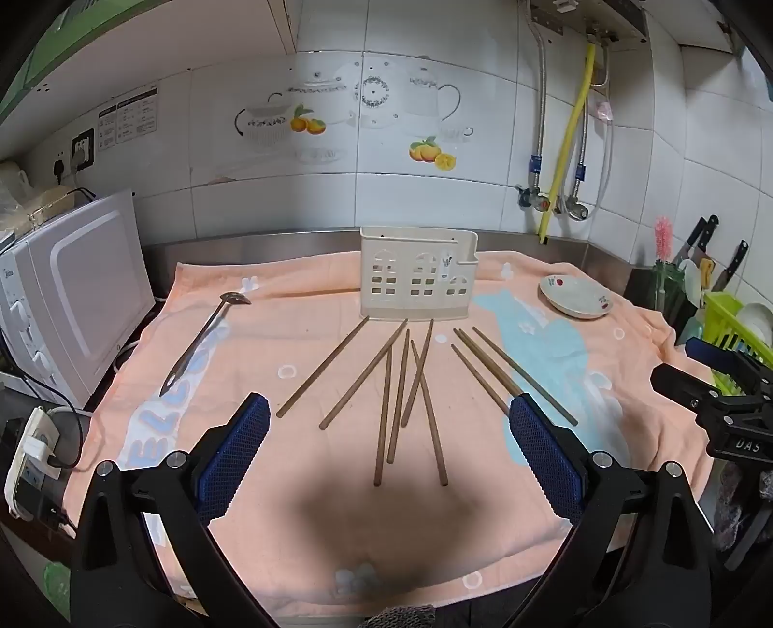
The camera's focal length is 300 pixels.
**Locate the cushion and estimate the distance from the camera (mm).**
Not found.

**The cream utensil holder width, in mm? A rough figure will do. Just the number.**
188

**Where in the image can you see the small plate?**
(575, 296)

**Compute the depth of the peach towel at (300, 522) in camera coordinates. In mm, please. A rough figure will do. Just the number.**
202

